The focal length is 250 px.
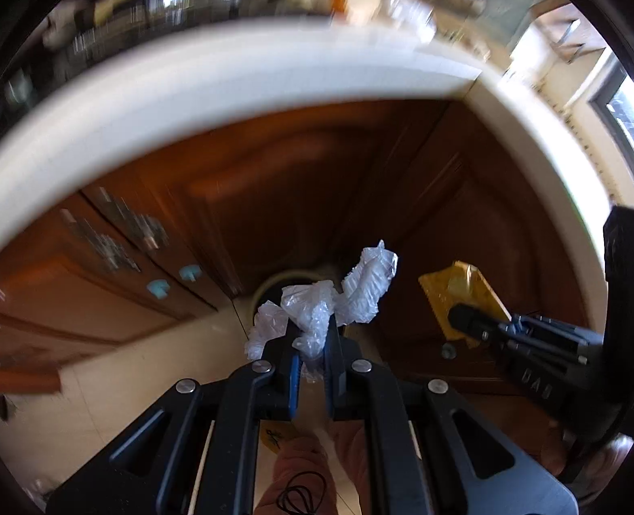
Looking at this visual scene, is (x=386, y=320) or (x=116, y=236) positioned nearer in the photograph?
(x=116, y=236)

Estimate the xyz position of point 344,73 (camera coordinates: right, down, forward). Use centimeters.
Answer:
(2.0, -13.5, 14.5)

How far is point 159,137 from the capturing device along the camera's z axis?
127mm

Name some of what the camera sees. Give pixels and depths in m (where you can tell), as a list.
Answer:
- mustard-yellow foil snack packet [460,296]: 0.178 m
- crumpled clear plastic wrapper [323,303]
- cream tiled floor [117,381]: 0.576 m

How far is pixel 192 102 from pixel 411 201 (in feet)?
1.27

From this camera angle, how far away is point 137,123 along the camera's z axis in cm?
10.5

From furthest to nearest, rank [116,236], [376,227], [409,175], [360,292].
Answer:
[376,227]
[409,175]
[116,236]
[360,292]

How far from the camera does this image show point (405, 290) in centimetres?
53.8

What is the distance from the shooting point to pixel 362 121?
0.769 feet

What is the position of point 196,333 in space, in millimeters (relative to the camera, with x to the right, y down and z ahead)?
(-387, 245, 709)

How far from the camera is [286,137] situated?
21.3 centimetres

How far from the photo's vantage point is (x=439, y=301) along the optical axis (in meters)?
0.19

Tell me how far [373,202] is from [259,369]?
0.45m

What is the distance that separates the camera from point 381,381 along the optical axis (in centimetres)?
6.9

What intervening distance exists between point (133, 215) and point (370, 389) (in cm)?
25.3

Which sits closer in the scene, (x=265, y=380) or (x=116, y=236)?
(x=265, y=380)

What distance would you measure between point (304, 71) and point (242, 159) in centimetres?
10.9

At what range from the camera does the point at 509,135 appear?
19.5cm
